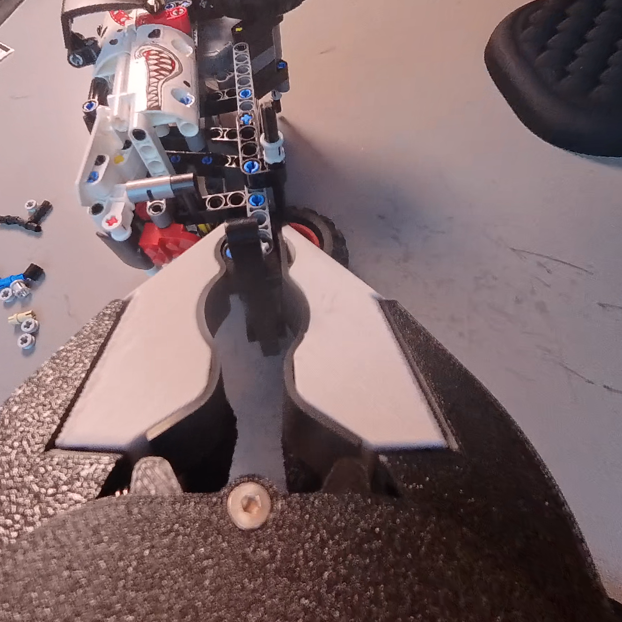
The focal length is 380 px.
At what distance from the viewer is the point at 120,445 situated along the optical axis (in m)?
0.063

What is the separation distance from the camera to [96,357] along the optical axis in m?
0.076

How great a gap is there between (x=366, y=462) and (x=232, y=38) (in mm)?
181

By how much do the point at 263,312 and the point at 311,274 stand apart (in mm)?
36

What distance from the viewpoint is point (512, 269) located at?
7.66 inches

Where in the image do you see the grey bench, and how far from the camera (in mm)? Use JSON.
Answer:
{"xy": [443, 255], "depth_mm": 198}

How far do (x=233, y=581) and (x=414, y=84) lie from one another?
0.274 m

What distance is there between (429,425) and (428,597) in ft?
0.090

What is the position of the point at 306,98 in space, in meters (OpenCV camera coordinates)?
(-0.004, -0.143, 0.239)

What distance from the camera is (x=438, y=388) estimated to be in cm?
8.0

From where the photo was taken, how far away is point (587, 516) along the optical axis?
0.160 meters

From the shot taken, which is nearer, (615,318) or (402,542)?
(402,542)

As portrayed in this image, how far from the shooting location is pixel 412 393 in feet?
0.258

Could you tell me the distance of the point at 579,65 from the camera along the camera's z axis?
0.706 feet

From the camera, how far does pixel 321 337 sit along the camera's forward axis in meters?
0.088

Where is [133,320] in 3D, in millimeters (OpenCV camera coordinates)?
(-43, 2, 85)

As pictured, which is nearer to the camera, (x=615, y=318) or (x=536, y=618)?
(x=536, y=618)

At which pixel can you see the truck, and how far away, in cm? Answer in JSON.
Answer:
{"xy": [181, 109], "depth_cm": 12.5}
